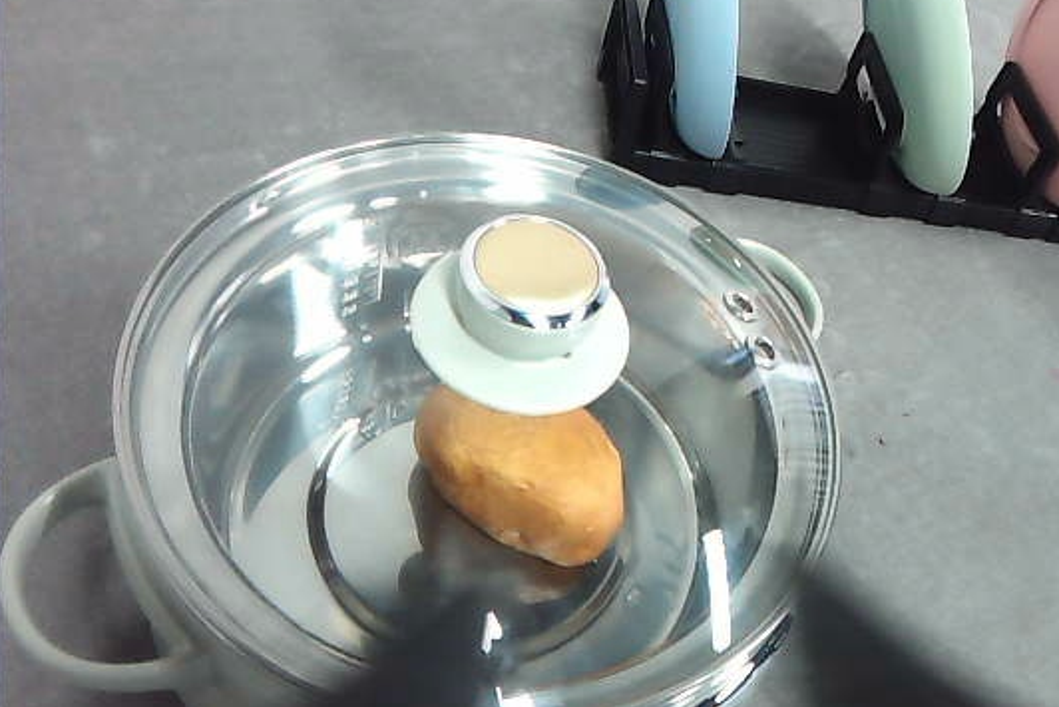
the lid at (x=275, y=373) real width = 24 centimeters
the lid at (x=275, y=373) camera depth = 35 centimeters
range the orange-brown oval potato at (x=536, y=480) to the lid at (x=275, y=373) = 11 centimeters
